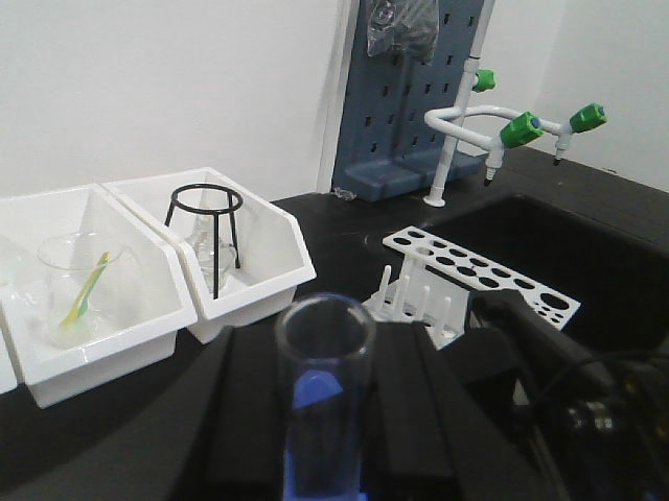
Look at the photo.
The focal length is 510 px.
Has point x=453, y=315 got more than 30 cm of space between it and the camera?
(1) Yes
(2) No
(1) Yes
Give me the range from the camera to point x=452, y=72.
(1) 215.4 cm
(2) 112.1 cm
(2) 112.1 cm
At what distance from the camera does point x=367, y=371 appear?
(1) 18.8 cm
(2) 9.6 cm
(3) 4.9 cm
(2) 9.6 cm
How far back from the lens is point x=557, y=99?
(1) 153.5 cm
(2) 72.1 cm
(1) 153.5 cm
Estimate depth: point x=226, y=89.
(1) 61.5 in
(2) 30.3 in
(2) 30.3 in
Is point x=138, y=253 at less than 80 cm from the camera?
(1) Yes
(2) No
(1) Yes
